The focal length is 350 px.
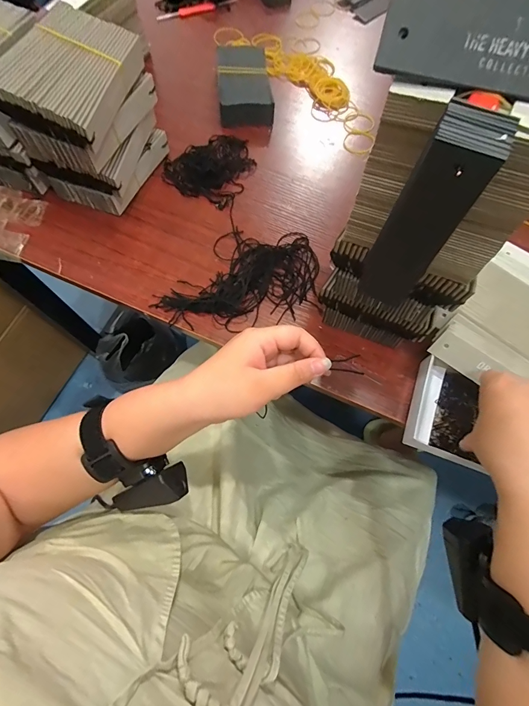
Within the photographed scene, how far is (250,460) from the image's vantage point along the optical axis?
498 millimetres

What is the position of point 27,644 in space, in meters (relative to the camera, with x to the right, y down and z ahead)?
(-0.110, 0.135, 0.161)

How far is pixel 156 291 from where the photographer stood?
413mm

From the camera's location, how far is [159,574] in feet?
0.92

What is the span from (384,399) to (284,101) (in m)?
0.48

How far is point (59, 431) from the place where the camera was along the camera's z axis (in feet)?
0.98

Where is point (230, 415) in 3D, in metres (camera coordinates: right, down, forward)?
(-0.027, 0.049, 0.273)

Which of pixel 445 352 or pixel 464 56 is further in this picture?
pixel 445 352

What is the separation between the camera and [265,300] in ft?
1.36

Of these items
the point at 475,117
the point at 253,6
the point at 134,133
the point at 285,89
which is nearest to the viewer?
the point at 475,117

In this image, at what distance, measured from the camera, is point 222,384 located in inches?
10.40

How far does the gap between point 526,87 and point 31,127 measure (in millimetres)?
425

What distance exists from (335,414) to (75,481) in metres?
0.90

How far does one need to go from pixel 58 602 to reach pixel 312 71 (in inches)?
28.09

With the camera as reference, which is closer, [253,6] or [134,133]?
[134,133]

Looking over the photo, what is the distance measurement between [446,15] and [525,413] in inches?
9.35

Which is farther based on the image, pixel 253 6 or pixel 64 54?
pixel 253 6

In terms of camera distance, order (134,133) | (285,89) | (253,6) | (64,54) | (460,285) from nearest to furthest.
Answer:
(460,285), (64,54), (134,133), (285,89), (253,6)

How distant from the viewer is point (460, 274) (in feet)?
0.83

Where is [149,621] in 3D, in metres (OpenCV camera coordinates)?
(-0.070, 0.162, 0.209)

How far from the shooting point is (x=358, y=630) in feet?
1.28

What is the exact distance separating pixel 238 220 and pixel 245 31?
405 mm

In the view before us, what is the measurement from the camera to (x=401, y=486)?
22.16 inches
